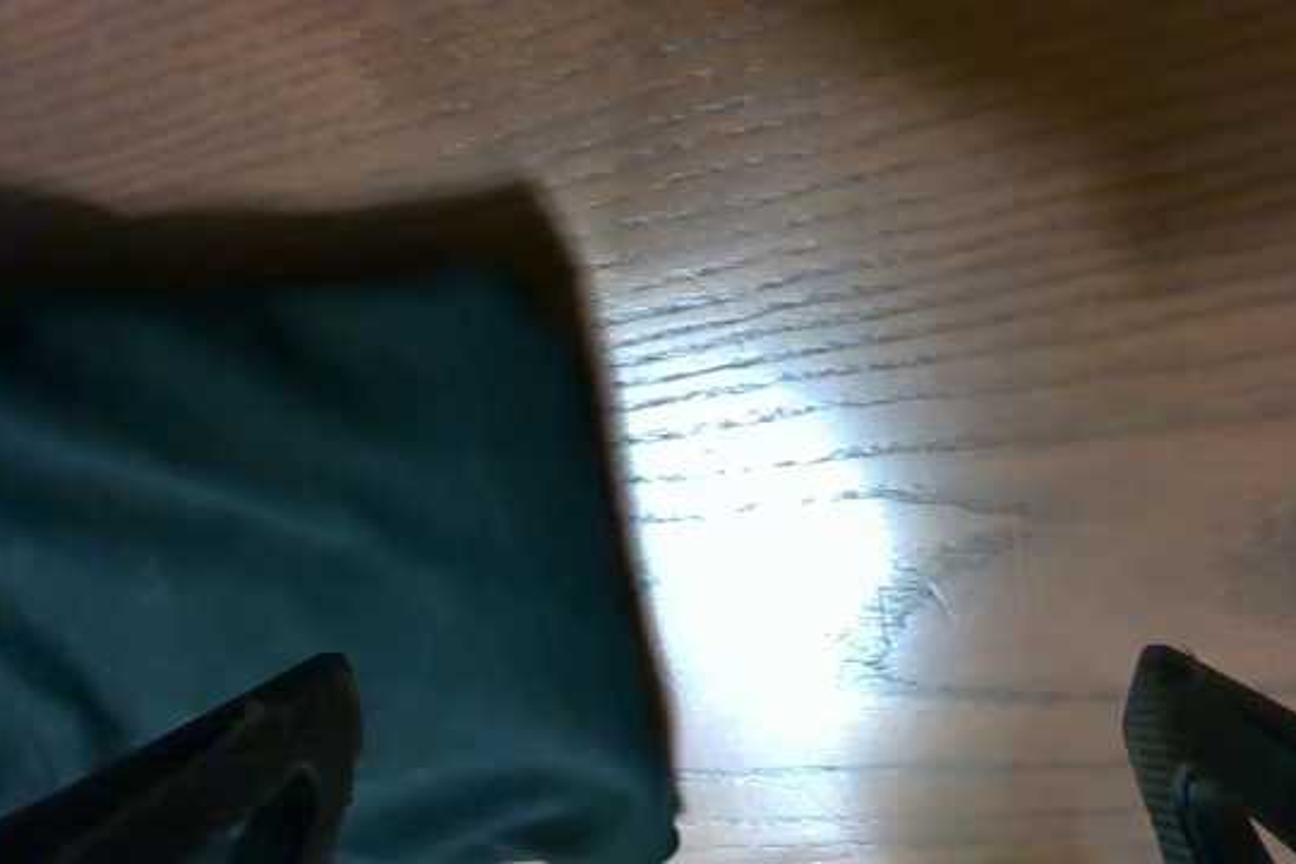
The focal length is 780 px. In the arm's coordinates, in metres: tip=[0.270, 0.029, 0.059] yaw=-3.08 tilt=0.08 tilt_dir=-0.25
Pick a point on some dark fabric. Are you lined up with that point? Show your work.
Dark fabric: at (289, 466)
Going straight down, the gripper lands at: (766, 459)
Error right in the picture ≈ -0.097 m
Error up in the picture ≈ 0.000 m
Picture right, in the arm's axes = (cos(yaw), sin(yaw)) = (cos(-3.08), sin(-3.08)) = (-0.998, -0.062)
Picture up, in the arm's axes = (-sin(yaw), cos(yaw)) = (0.062, -0.998)
Move = error right * picture right + error up * picture up = -0.097 * (-0.998, -0.062) + 0.000 * (0.062, -0.998) = (0.097, 0.006) m
Target = tip + move = (0.270, 0.029) + (0.097, 0.006) = (0.367, 0.035) m
Length of the move = sqrt(0.097^2 + 0.006^2) = 0.097 m
Lined up (within 0.02 m)? 0.097 >= 0.02, so no
